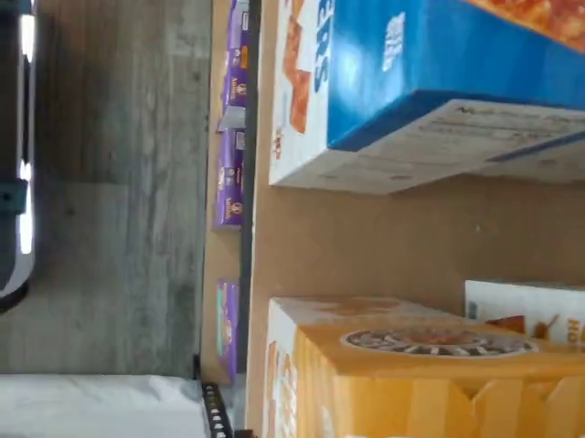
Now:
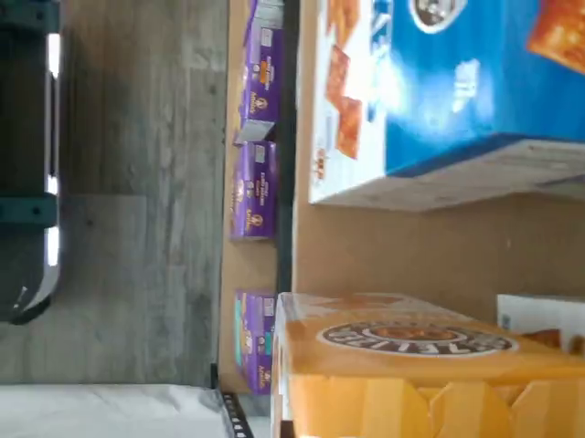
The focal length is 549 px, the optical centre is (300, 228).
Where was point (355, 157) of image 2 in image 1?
[303, 132]
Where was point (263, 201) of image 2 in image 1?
[243, 188]
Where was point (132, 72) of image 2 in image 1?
[113, 58]
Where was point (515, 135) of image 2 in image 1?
[440, 94]
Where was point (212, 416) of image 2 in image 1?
[192, 407]
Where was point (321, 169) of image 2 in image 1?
[278, 148]
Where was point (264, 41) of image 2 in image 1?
[245, 25]
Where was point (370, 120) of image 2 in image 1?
[316, 91]
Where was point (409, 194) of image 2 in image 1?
[364, 173]
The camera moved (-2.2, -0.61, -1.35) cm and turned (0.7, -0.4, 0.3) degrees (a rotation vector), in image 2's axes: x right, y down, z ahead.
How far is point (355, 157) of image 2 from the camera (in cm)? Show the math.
In image 1: (303, 132)
Lens distortion: small
Without the rotation = (303, 132) rotated by (-0.7, 0.4, -0.3) degrees = (306, 139)
Parallax in x = 306 - 355 = -49 px
Pixels from centre = 306 - 300 = 6 px
Depth = (focal length * move right - pixels from centre * move ahead) / parallax = (549 * (-2.2) - 6 * (-1.35)) / (-49) = (-1207.8 - (-8.1)) / (-49) = -1199.7 / (-49) = 24.5 cm
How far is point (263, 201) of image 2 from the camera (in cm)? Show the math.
In image 1: (243, 188)
Lens distortion: small
Without the rotation = (243, 188) rotated by (-0.7, 0.4, -0.3) degrees = (247, 195)
Parallax in x = 247 - 263 = -16 px
Pixels from centre = 247 - 300 = -53 px
Depth = (focal length * move right - pixels from centre * move ahead) / parallax = (549 * (-2.2) - (-53) * (-1.35)) / (-16) = (-1207.8 - 71.55) / (-16) = -1279.35 / (-16) = 80.0 cm
